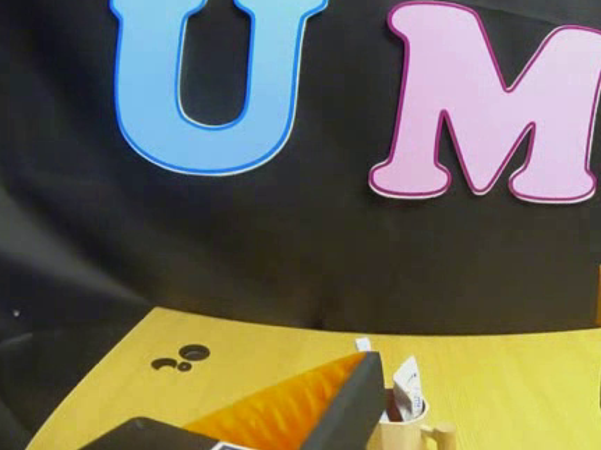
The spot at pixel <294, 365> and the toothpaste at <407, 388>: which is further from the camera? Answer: the spot at pixel <294, 365>
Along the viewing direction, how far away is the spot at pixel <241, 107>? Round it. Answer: about 60 cm
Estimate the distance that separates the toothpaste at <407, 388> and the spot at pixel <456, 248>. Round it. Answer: about 31 cm
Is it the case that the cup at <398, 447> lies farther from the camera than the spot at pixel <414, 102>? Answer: no
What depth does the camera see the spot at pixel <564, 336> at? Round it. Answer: about 72 cm
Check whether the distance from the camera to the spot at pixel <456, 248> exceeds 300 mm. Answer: yes
